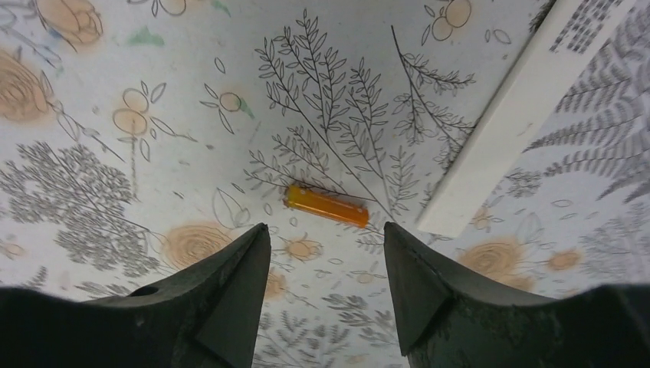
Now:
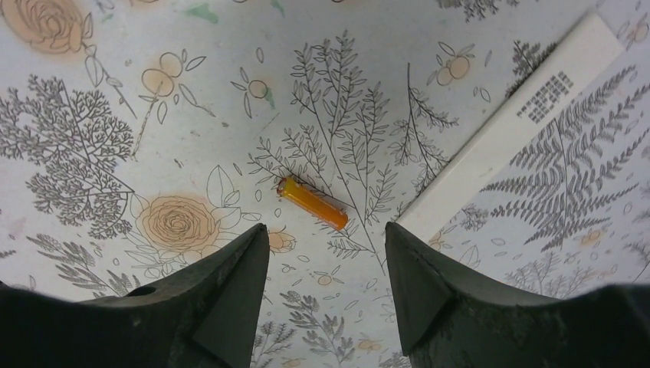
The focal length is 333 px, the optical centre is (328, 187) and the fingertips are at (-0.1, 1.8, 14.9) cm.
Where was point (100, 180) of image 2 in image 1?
[115, 226]
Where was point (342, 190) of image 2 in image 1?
[356, 185]
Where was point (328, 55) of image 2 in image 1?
[293, 44]
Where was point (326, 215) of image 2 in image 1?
[343, 216]
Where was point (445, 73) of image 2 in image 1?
[442, 25]
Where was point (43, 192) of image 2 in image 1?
[71, 245]
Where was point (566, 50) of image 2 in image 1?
out of view
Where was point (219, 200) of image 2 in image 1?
[230, 221]
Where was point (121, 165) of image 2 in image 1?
[128, 208]
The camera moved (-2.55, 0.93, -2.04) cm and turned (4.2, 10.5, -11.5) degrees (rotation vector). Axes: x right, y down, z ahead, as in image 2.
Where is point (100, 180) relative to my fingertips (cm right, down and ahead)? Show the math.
Match in image 1: (115, 226)
Lens distortion: small
Corrected for the turn = (115, 226) rotated by (-4.2, -10.5, 11.5) degrees = (8, 202)
Parallax in x = 8 − 100 = -92 px
Pixels from centre = 8 − 328 = -320 px
Depth = (focal length × move right − pixels from centre × move ahead) / parallax = (333 × (-2.55) − (-320) × (-2.04)) / (-92) = (-849.15 − 652.8) / (-92) = -1501.95 / (-92) = 16.3 cm
Right of the camera ≈ -11.3 cm
Down from the camera ≈ -0.4 cm
Offset = (right, down, depth) − fingertips = (-11.3, -0.4, 16.3) − (-0.1, 1.8, 14.9) = (-11.2, -2.2, 1.4) cm
Between the fingers? no
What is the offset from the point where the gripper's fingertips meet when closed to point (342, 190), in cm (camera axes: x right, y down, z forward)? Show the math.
Match in image 1: (356, 185)
Lens distortion: small
Corrected for the turn = (356, 185) rotated by (-4.2, -10.5, 11.5) degrees = (293, 209)
Parallax in x = 293 − 342 = -49 px
Pixels from centre = 293 − 328 = -35 px
Depth = (focal length × move right − pixels from centre × move ahead) / parallax = (333 × (-2.55) − (-35) × (-2.04)) / (-49) = (-849.15 − 71.4) / (-49) = -920.55 / (-49) = 18.8 cm
Right of the camera = (x − centre x) × depth / focal length = (342 − 328) × 18.8 / 333 = 0.8 cm
Down from the camera = (y − centre y) × depth / focal length = (190 − 187) × 18.8 / 333 = 0.2 cm
Offset = (right, down, depth) − fingertips = (0.8, 0.2, 18.8) − (-0.1, 1.8, 14.9) = (0.9, -1.6, 3.9) cm
Between the fingers? no
